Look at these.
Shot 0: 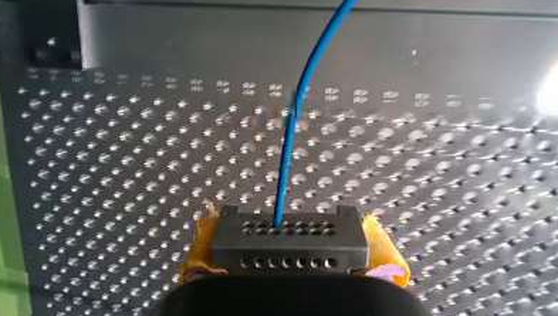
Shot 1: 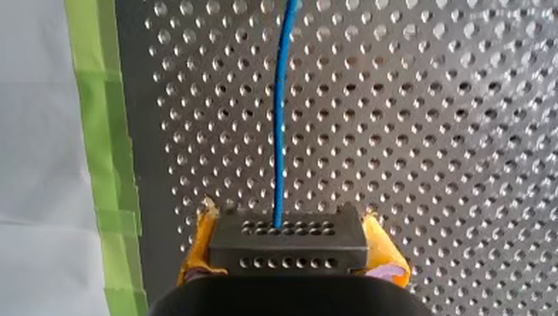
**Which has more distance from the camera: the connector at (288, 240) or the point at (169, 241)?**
the point at (169, 241)

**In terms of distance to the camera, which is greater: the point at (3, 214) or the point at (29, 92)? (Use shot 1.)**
the point at (3, 214)

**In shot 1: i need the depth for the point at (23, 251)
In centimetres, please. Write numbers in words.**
forty-four centimetres

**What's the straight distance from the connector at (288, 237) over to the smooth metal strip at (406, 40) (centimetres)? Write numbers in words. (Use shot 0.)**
twenty-one centimetres

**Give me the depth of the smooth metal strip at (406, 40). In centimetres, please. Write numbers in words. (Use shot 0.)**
twenty-eight centimetres

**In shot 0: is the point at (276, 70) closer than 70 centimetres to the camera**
yes

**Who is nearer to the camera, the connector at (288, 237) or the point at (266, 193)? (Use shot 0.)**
the connector at (288, 237)

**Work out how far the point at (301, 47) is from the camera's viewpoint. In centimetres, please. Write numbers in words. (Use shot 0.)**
thirty centimetres

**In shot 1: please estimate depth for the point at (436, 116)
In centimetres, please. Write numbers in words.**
thirty-two centimetres

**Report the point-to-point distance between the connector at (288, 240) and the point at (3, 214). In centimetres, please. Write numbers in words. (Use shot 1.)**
forty-two centimetres

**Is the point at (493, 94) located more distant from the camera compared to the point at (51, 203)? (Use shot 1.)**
no

